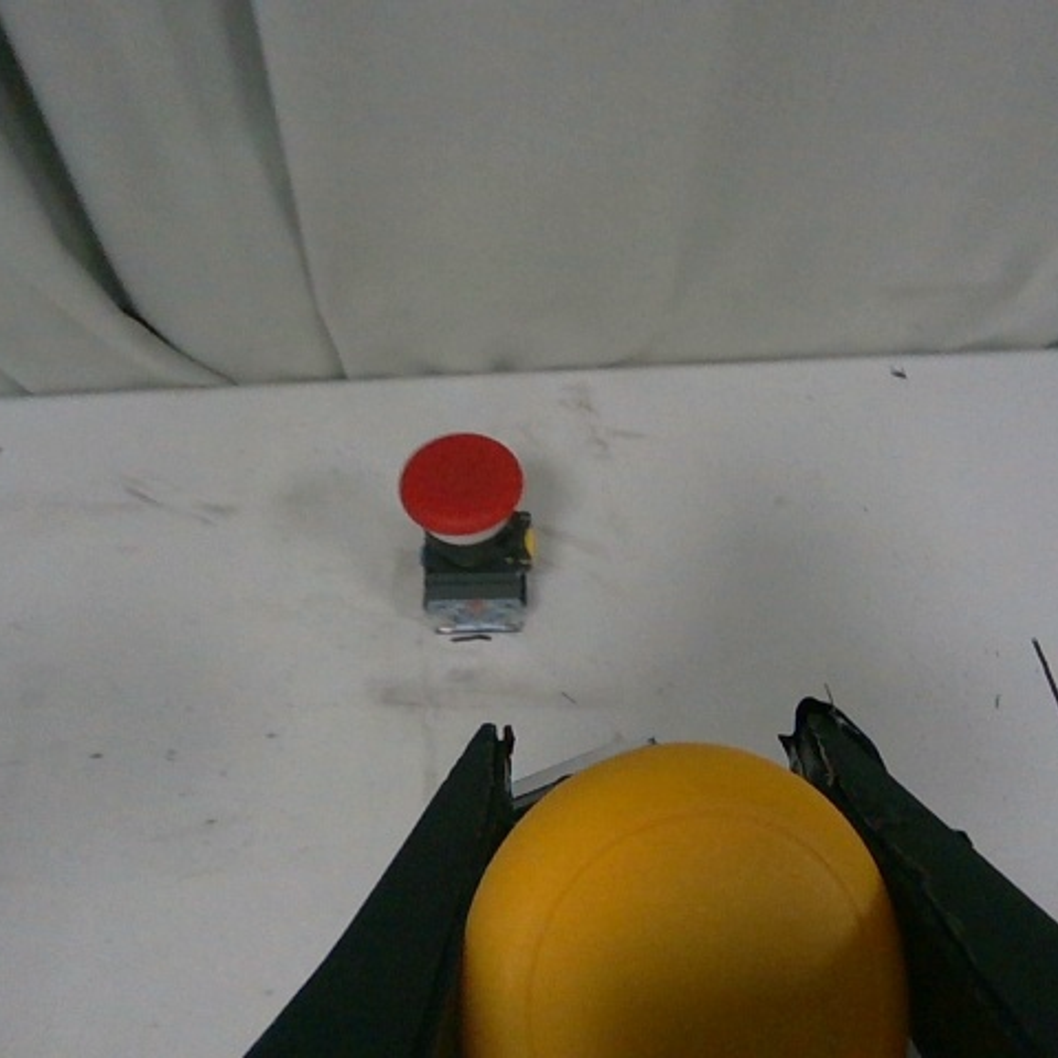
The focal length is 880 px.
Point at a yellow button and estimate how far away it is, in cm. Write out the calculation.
Position in the image: (684, 902)
Edge pixels: (474, 901), (887, 901)
Size in the image = 887 - 474 = 413 px
Actual size ≈ 3.5 cm
Distance = focal length * actual size / size in the image = 880 * 3.5 / 413 = 7.5 cm
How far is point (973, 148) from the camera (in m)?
0.294
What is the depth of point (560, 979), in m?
0.068
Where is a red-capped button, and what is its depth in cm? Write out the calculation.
Position in the image: (463, 483)
Edge pixels: (400, 487), (523, 487)
Size in the image = 523 - 400 = 123 px
Actual size ≈ 3.8 cm
Distance = focal length * actual size / size in the image = 880 * 3.8 / 123 = 27.2 cm
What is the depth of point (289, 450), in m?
0.374
